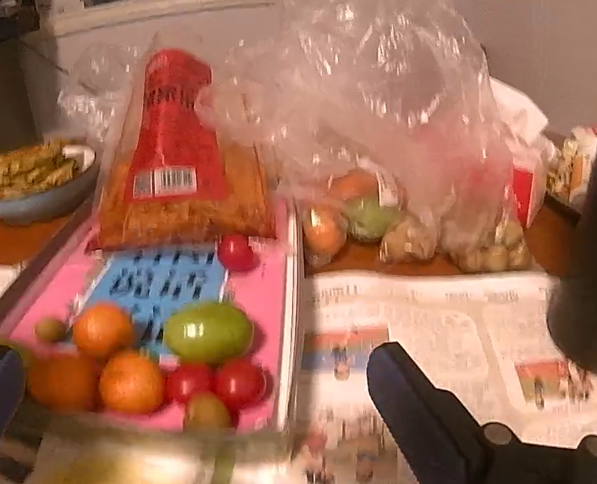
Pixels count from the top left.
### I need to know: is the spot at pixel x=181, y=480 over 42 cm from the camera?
nope

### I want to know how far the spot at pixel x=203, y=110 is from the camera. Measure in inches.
About 13.9 in.

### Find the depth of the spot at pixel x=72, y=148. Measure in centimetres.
54.2 cm or so.

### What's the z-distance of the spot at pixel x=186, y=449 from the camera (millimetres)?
The depth is 193 mm.

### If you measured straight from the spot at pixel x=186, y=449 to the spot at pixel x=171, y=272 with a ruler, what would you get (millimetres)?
Straight line: 182 mm.

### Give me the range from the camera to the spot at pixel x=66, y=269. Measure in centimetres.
Estimated at 34.4 cm.

